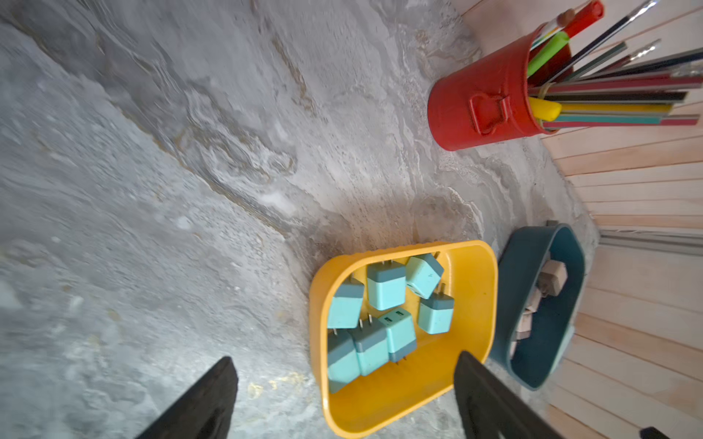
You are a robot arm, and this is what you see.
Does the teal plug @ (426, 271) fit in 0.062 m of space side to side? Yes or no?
Yes.
